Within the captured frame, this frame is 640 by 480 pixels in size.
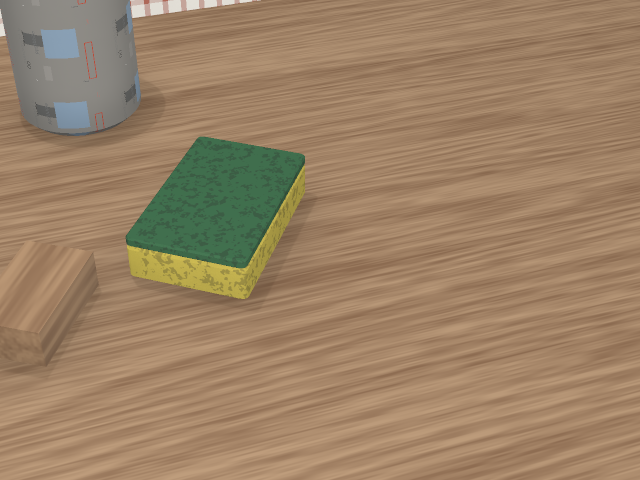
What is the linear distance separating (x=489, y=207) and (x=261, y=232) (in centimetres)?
15.8

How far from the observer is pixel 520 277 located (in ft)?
1.96

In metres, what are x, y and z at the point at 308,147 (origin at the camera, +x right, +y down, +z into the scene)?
(-0.008, -0.064, 0.702)

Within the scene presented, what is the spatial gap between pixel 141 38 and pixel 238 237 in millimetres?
312

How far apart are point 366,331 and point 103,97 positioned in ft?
0.86

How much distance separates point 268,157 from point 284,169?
1.7 cm

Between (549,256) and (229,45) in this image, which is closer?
(549,256)

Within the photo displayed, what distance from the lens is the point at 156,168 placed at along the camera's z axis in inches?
26.80

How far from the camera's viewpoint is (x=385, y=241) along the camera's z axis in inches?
24.47

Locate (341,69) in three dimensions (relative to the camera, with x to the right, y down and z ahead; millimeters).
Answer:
(17, -131, 787)

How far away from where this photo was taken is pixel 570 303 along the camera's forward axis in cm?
57.9

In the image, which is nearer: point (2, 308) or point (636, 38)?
point (2, 308)

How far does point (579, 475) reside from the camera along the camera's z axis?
0.48m

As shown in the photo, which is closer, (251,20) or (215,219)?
(215,219)

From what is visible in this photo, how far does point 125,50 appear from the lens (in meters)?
0.69

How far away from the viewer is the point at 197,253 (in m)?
0.57

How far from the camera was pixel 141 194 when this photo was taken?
2.157 feet
